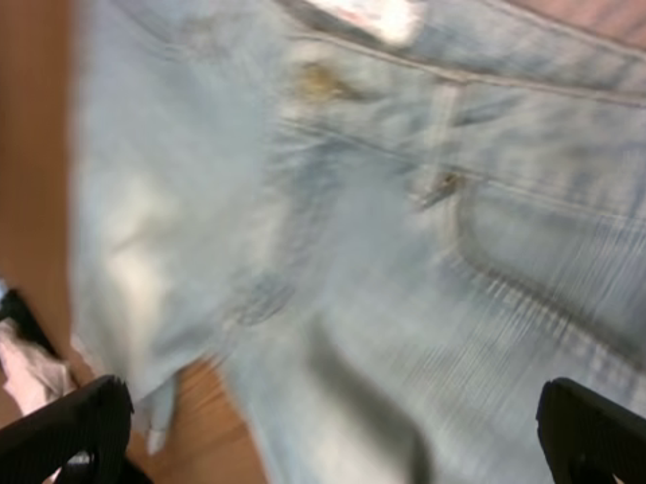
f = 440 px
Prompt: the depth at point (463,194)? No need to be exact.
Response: About 0.20 m.

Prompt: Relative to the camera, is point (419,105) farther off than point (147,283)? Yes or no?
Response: No.

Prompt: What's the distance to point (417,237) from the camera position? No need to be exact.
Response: About 0.22 m.

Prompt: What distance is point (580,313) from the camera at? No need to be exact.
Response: About 0.18 m.

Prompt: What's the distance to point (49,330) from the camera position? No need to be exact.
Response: About 0.70 m.

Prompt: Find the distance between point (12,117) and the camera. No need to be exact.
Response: About 0.50 m.

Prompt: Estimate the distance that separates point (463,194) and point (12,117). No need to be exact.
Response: About 0.53 m.

